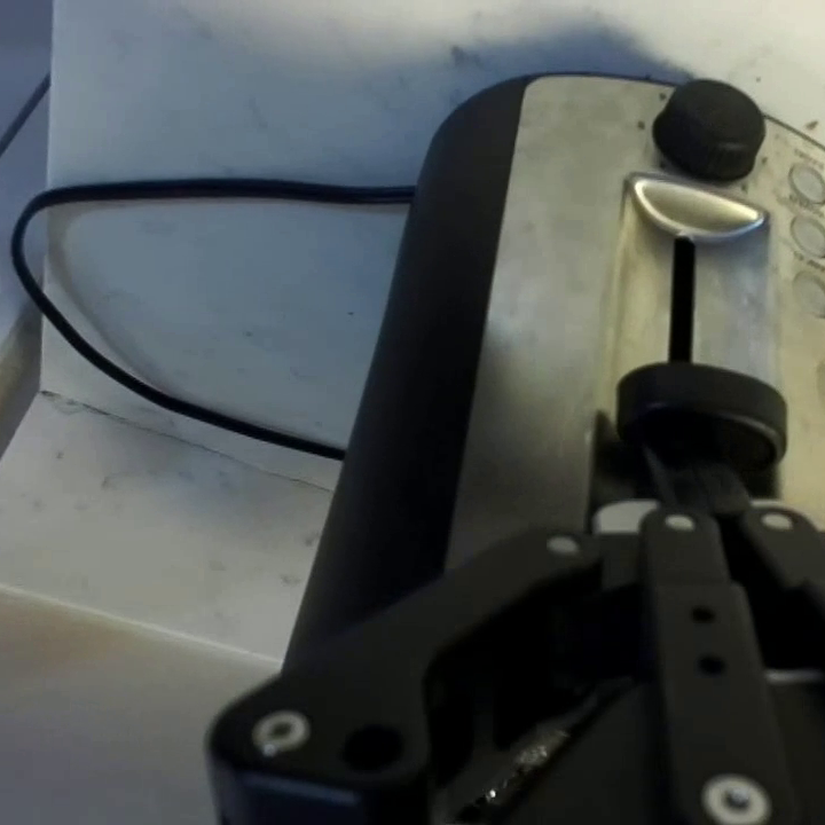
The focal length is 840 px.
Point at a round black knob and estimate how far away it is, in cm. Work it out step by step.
Location: (708, 130)
Endpoints: (667, 102), (755, 158)
Apparent size = √((755 - 667)² + (158 - 102)²) = 104 px
Real size ≈ 2.7 cm
Depth = focal length × real size / apparent size = 840 × 2.7 / 104 = 21.8 cm
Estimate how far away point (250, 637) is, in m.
0.471
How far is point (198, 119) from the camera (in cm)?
29.5
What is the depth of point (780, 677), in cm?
9.8
